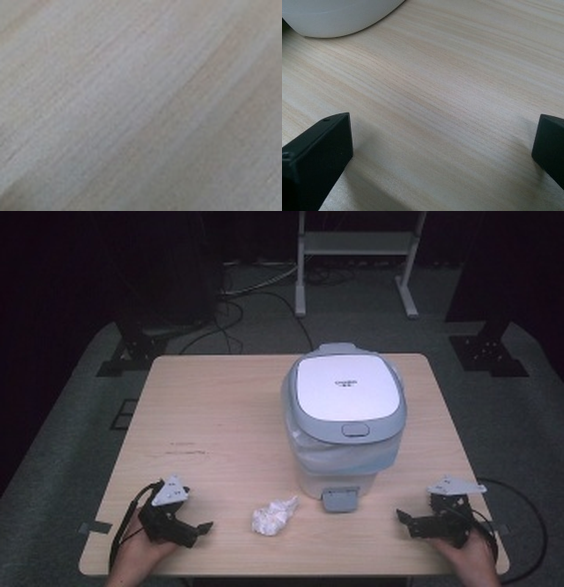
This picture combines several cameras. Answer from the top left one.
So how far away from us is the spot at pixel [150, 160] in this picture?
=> 10.7 centimeters or so.
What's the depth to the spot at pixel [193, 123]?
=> Roughly 11.0 centimeters from the viewpoint.
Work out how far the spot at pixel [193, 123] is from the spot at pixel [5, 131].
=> About 4.6 centimeters apart.
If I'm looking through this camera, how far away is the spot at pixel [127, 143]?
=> 10.9 centimeters or so.
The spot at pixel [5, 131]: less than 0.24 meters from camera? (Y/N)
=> Y
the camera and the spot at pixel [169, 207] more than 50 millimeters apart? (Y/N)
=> Y
